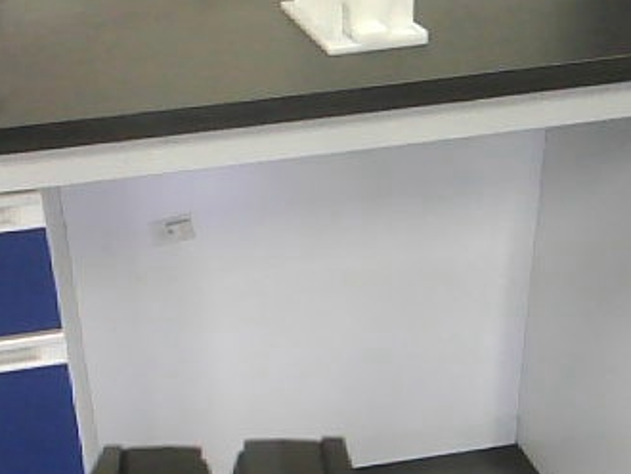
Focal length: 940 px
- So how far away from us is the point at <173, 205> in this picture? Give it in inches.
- That's 49.2 inches.
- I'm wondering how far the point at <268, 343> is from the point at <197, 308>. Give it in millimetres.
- It's about 125 millimetres.
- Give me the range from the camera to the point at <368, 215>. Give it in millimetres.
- Depth: 1330 millimetres.
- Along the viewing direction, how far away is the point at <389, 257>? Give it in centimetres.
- 136.8 centimetres, roughly.
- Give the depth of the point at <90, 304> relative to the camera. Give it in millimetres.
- 1280 millimetres from the camera.
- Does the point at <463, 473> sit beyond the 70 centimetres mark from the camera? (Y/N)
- Y.
